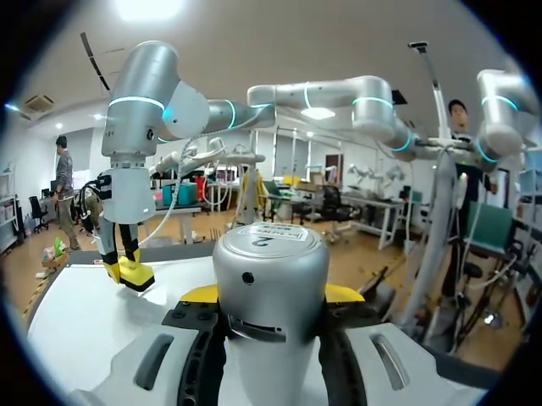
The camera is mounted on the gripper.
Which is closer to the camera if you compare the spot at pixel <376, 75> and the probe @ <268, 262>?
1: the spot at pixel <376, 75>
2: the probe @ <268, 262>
2: the probe @ <268, 262>
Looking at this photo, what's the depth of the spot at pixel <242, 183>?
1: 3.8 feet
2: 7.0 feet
2: 7.0 feet
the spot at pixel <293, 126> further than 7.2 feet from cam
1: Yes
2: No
1: Yes
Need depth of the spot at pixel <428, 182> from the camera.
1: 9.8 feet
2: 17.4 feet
1: 9.8 feet
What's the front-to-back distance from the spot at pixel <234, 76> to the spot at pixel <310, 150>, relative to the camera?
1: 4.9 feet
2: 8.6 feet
2: 8.6 feet
